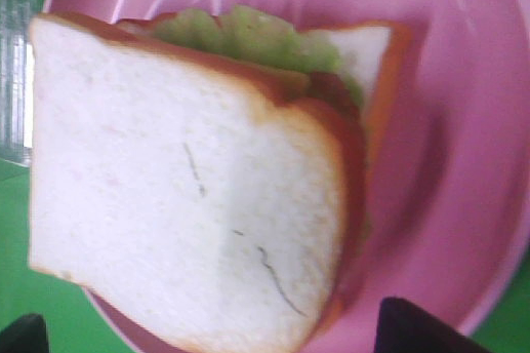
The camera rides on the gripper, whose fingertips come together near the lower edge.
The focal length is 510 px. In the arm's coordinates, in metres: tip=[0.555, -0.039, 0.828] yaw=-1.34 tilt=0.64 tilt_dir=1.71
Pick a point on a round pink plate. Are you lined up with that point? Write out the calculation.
Round pink plate: at (449, 203)
Where the gripper would land, going straight down: (341, 236)
Offset right in the picture ≈ 0.035 m
Offset up in the picture ≈ 0.021 m
Picture right, in the arm's axes = (cos(yaw), sin(yaw)) = (cos(-1.34), sin(-1.34)) = (0.229, -0.973)
Picture up, in the arm's axes = (-sin(yaw), cos(yaw)) = (0.973, 0.229)
Move = offset right × picture right + offset up × picture up = 0.035 × (0.229, -0.973) + 0.021 × (0.973, 0.229) = (0.028, -0.029) m
Goal = tip + move = (0.555, -0.039) + (0.028, -0.029) = (0.583, -0.068) m
Length of the move = √(0.028² + (-0.029)²) = 0.040 m
Lined up (within 0.02 m)? 0.040 ≥ 0.02, so no
